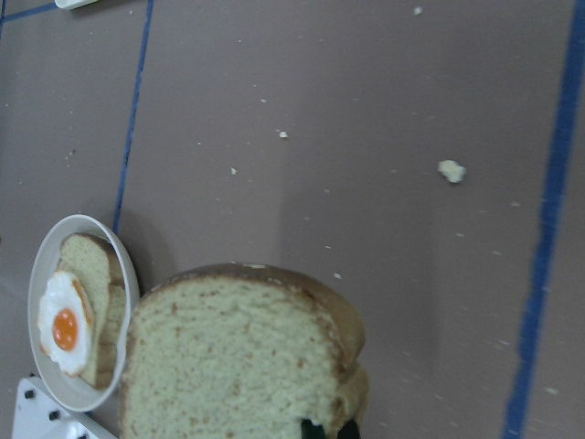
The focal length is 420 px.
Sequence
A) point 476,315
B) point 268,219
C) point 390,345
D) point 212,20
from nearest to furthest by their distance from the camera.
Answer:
point 476,315 → point 390,345 → point 268,219 → point 212,20

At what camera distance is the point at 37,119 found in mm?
579

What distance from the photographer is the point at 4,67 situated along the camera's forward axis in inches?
26.03

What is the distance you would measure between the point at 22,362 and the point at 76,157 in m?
0.280

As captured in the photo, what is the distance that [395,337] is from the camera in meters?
0.271

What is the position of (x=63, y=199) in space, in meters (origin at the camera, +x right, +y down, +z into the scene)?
(-0.284, -0.023, 0.522)

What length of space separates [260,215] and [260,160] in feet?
0.148

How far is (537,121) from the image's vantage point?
0.767 ft

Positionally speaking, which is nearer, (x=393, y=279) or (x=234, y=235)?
(x=393, y=279)

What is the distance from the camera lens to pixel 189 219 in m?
0.388

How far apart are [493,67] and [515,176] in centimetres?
6.7

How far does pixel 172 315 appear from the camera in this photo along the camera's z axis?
0.507 ft

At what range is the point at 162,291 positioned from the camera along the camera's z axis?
0.159 meters

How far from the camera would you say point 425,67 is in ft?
0.895

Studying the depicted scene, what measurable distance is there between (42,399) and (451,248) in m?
0.493

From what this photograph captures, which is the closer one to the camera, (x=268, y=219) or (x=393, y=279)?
(x=393, y=279)

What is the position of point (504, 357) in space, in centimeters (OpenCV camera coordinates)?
(11.7, 7.8, 23.5)

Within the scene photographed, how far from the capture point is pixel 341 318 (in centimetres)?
14.7

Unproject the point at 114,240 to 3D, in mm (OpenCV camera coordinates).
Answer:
(-173, 22, 409)

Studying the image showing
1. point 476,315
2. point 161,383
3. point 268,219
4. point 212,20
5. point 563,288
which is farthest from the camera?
point 212,20

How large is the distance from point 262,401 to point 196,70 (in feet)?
1.110

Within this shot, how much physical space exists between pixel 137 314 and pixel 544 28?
0.257 meters

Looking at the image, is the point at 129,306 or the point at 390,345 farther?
the point at 129,306
